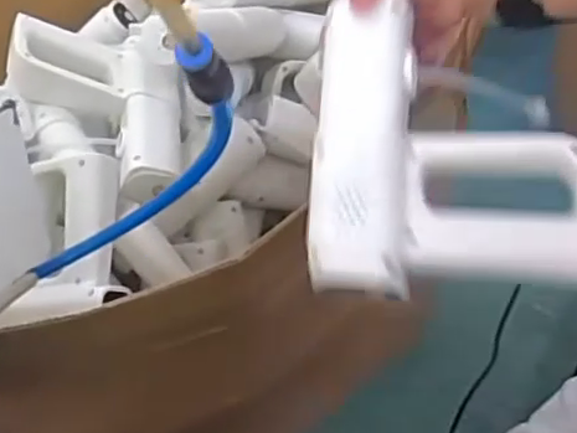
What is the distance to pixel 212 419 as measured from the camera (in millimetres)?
775

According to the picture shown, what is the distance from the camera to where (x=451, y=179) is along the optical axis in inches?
19.08

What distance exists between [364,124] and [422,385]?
738 millimetres

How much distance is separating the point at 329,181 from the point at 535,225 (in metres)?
0.132

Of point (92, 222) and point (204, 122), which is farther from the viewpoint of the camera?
point (204, 122)

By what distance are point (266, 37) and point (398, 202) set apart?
0.446 meters

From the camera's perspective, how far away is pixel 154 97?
30.41 inches

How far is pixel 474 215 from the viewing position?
47.2 cm

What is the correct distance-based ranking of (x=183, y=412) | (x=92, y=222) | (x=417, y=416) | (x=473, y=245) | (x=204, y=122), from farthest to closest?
(x=417, y=416)
(x=204, y=122)
(x=183, y=412)
(x=92, y=222)
(x=473, y=245)

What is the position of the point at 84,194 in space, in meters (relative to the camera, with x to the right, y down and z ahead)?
(-0.187, -0.021, 0.658)

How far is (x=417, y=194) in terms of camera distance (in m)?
0.486

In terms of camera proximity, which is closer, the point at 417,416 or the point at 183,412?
the point at 183,412

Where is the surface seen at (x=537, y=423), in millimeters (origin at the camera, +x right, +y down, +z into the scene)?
(184, 153, 549)

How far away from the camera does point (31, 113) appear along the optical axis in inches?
29.61

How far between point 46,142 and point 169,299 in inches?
10.28

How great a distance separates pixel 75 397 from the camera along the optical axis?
65.6 centimetres

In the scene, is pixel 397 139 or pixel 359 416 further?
pixel 359 416

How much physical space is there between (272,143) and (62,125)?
230 millimetres

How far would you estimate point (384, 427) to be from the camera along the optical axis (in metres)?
1.124

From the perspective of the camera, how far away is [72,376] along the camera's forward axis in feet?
2.082

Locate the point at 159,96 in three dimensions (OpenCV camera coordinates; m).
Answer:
(-0.139, -0.130, 0.775)

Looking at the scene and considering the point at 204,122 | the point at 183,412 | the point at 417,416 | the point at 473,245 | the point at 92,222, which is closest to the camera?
the point at 473,245

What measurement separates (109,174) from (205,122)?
0.182 m
